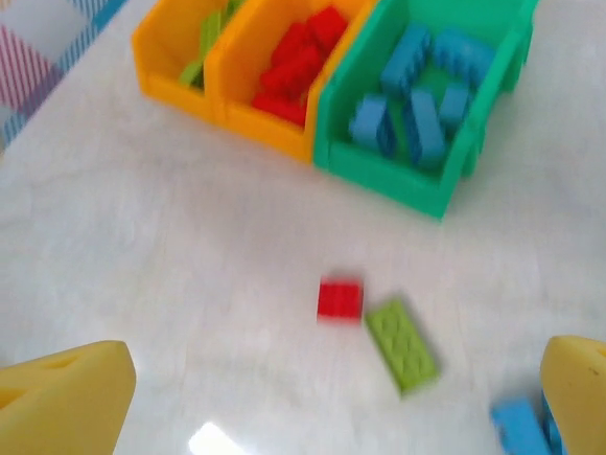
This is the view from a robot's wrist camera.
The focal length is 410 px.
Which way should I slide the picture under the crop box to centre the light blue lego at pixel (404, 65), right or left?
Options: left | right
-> left
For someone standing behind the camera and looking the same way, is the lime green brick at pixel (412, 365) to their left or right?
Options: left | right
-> right
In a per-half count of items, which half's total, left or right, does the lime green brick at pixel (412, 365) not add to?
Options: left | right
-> left
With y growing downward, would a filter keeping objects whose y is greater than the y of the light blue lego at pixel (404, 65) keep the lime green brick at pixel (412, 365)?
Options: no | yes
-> yes
